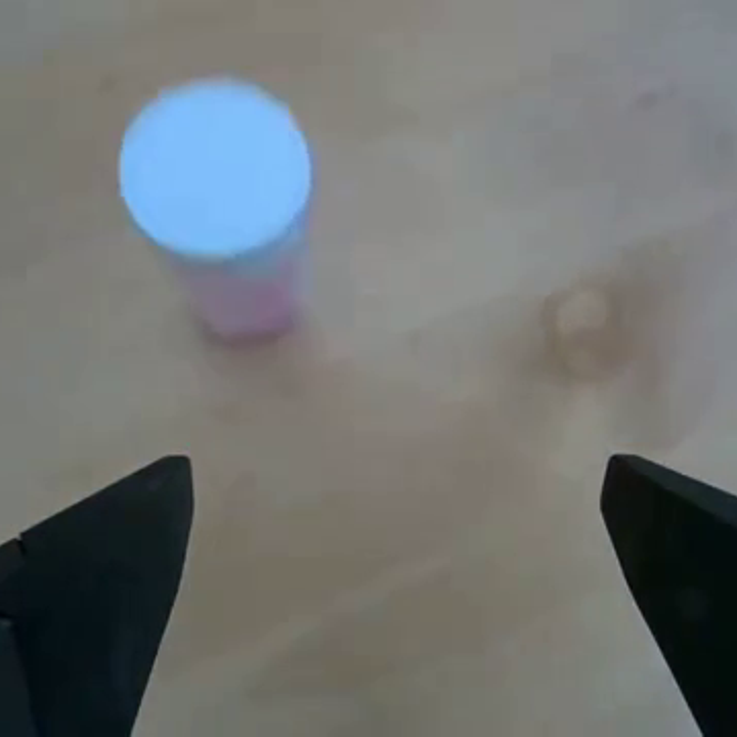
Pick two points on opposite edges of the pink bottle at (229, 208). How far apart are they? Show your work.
Actual size ≈ 2.4 cm
Edge pixels: (129, 208), (306, 208)
Size in the image = 306 - 129 = 177 px
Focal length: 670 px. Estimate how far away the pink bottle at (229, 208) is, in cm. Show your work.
Depth = focal length × actual size / size in the image = 670 × 2.4 / 177 = 9.1 cm
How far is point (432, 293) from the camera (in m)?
0.157
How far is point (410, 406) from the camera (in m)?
0.152
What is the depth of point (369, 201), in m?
0.160
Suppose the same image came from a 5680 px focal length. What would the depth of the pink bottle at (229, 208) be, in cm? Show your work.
Depth = focal length × actual size / size in the image = 5680 × 2.4 / 177 = 77.0 cm
